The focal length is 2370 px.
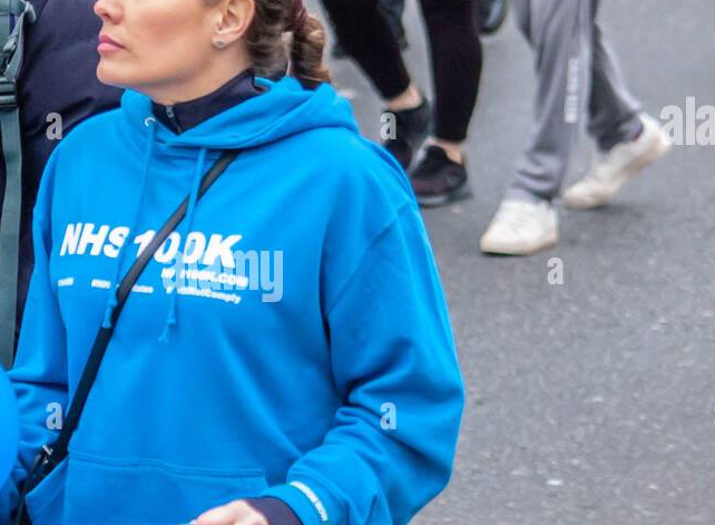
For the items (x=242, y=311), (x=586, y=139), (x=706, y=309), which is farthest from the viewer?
(x=586, y=139)

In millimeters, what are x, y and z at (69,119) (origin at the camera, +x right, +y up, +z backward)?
(-428, 212, -3513)

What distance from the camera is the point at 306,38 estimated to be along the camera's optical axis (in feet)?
10.8

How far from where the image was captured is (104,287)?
3.10 m

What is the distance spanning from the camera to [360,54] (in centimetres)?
827

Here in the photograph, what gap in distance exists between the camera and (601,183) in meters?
8.68

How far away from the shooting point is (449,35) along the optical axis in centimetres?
814

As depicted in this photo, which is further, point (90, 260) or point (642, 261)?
point (642, 261)

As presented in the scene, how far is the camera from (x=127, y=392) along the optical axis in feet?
10.1

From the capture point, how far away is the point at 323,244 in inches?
120

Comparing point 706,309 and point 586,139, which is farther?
point 586,139

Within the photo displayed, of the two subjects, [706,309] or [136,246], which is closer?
[136,246]

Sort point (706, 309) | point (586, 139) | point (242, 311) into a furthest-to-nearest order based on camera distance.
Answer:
1. point (586, 139)
2. point (706, 309)
3. point (242, 311)

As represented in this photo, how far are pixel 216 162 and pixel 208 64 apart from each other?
139mm

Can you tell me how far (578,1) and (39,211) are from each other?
5.02m

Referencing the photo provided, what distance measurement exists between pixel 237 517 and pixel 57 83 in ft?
2.95

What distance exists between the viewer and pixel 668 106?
995 centimetres

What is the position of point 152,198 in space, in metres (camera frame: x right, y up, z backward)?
(-0.27, 0.08, -3.12)

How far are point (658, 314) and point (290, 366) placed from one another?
4637 mm

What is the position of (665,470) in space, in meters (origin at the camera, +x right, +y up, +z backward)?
(0.82, -0.56, -6.36)

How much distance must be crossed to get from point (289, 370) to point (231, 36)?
453 mm

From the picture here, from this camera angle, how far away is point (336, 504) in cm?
294

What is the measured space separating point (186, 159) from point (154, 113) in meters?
0.10
